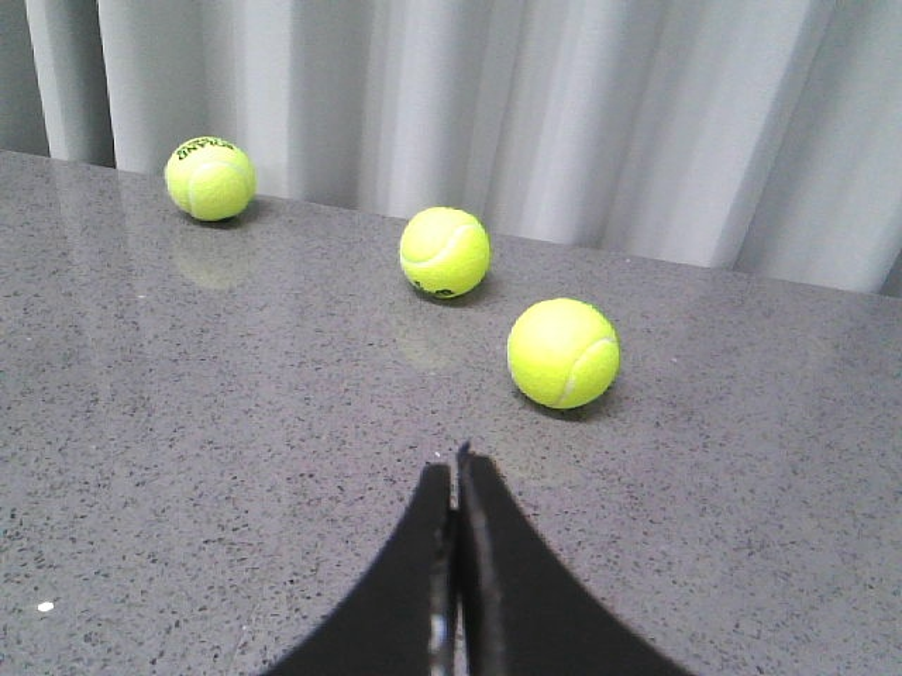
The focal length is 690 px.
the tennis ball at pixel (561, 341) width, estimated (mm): 65
